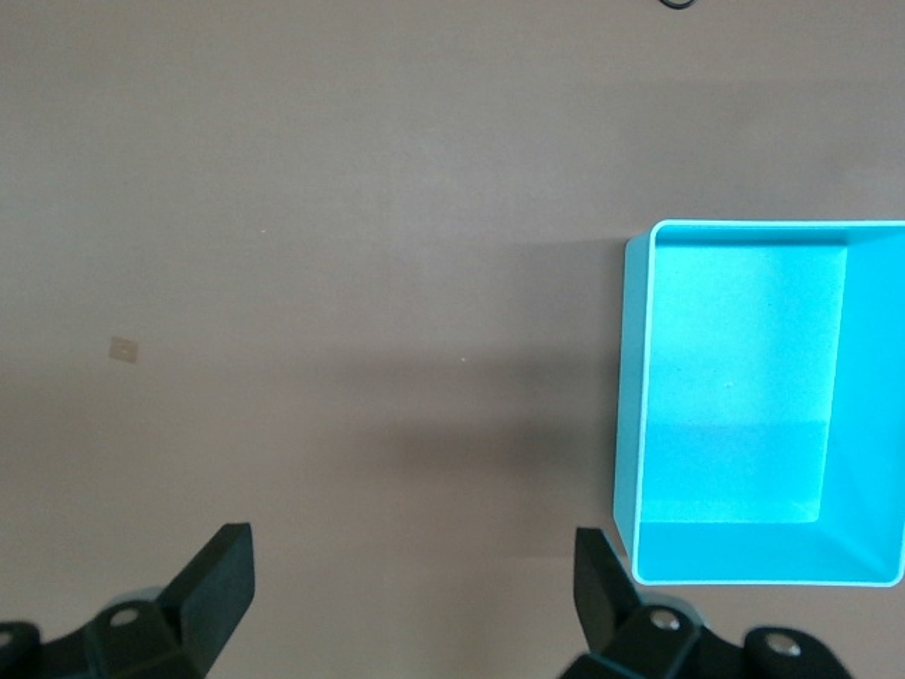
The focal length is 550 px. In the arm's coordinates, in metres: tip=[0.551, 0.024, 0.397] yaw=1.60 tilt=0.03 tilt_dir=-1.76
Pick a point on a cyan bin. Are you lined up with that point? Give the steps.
Cyan bin: pixel (631, 396)
Where the gripper would land: (452, 357)
Gap right in the image ≈ 0.167 m
Gap up in the image ≈ -0.032 m
Image right, in the arm's axes = (cos(yaw), sin(yaw)) = (cos(1.60), sin(1.60)) = (-0.029, 1.000)
Image up, in the arm's axes = (-sin(yaw), cos(yaw)) = (-1.000, -0.029)
Move = gap right × image right + gap up × image up = 0.167 × (-0.029, 1.000) + (-0.032) × (-1.000, -0.029) = (0.027, 0.168) m
Target = tip + move = (0.551, 0.024) + (0.027, 0.168) = (0.578, 0.192) m
Distance to move = √(0.027² + 0.168²) = 0.170 m
Lined up (within 0.02 m)? 0.170 ≥ 0.02, so no
